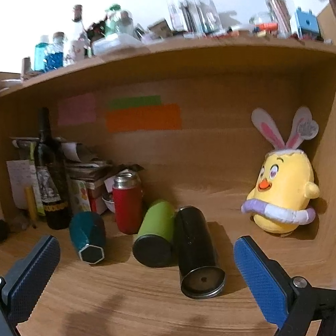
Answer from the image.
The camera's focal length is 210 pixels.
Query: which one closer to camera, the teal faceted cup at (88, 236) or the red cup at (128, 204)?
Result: teal faceted cup
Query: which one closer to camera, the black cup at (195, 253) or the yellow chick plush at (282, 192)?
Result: black cup
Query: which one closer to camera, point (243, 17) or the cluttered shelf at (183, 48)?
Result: cluttered shelf at (183, 48)
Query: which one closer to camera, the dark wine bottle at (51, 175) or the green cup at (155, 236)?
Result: green cup
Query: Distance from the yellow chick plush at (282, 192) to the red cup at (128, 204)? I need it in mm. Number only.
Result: 309
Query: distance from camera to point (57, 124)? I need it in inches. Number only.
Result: 23.4
